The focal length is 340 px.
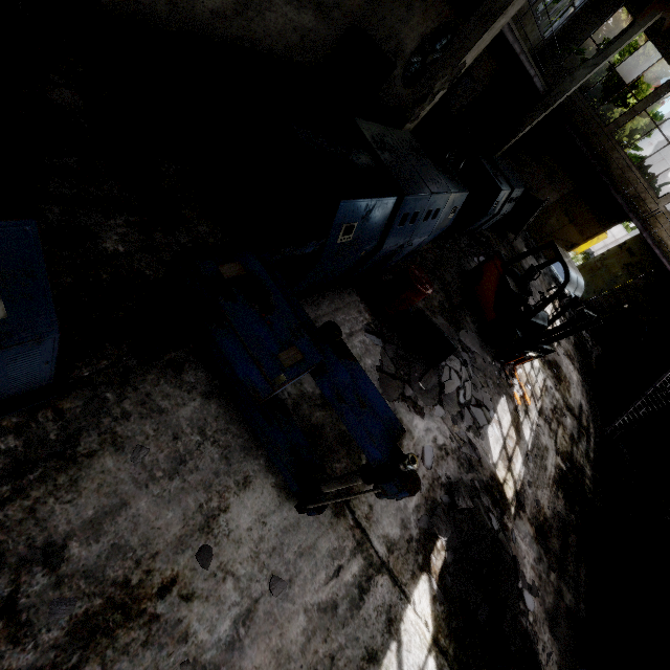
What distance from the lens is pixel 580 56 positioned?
15.4 m

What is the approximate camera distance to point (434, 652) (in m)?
3.98

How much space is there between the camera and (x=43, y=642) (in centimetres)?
225

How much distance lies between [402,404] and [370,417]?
3032 millimetres

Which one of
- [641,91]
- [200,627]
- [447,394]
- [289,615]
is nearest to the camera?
[200,627]

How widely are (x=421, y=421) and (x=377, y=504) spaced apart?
178cm

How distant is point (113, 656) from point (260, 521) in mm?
1374

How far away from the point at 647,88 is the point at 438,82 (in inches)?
840

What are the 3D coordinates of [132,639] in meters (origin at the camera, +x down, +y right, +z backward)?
(2.28, -1.52, -2.51)

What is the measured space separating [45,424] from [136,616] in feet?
5.48

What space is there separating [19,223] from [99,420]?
6.28ft

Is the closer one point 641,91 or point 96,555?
point 96,555

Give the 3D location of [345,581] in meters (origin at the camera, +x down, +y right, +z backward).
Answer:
(2.73, 0.12, -3.70)

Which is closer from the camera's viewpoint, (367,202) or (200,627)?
(200,627)

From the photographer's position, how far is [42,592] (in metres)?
2.35

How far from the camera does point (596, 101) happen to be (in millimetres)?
17750

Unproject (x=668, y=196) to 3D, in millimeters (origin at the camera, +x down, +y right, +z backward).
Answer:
(-6269, 15070, -15141)

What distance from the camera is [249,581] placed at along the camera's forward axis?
3.14 meters

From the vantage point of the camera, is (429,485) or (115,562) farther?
(429,485)

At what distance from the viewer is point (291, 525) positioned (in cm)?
361

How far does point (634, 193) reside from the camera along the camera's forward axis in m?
15.7

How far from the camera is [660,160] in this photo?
162 feet

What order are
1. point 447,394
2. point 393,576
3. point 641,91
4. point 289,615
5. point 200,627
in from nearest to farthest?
point 200,627 → point 289,615 → point 393,576 → point 447,394 → point 641,91
